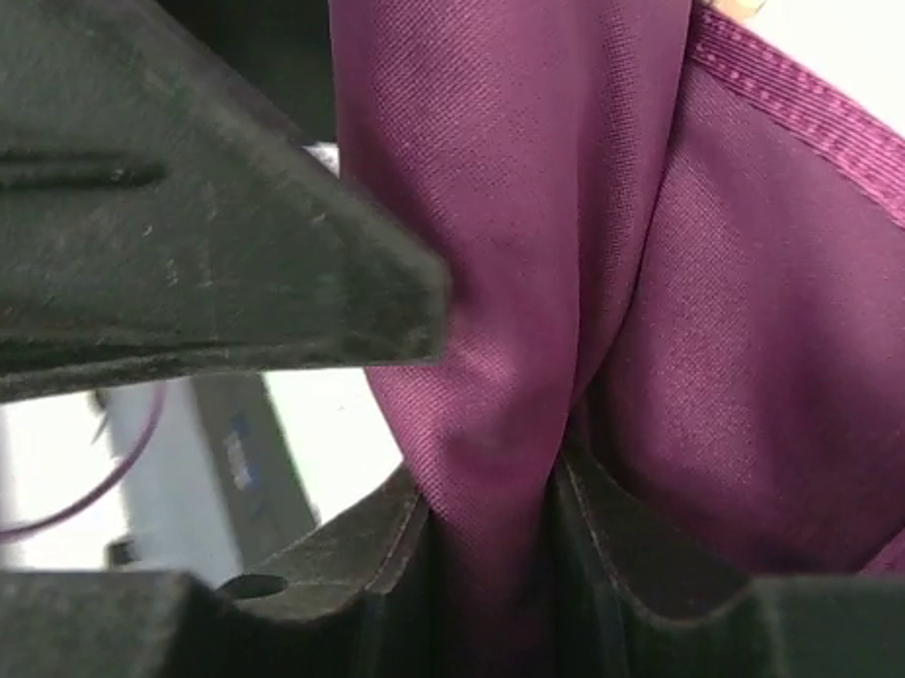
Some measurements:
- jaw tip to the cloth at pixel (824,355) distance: 68 mm.
